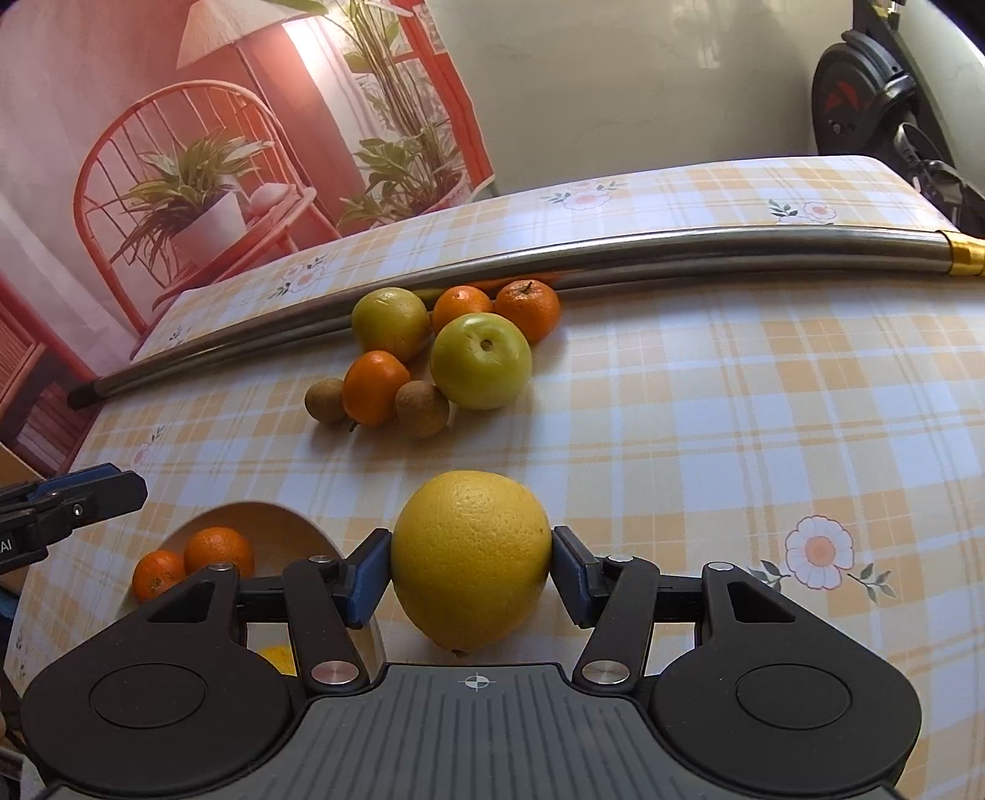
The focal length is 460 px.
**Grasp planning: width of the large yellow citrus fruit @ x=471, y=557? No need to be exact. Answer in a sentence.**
Edge to edge, the large yellow citrus fruit @ x=471, y=557 spans 2 inches.

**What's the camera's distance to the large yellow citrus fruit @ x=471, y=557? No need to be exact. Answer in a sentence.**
From the viewpoint of this photo, the large yellow citrus fruit @ x=471, y=557 is 4 inches away.

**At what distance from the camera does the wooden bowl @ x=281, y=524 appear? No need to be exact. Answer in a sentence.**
The image puts the wooden bowl @ x=281, y=524 at a depth of 8 inches.

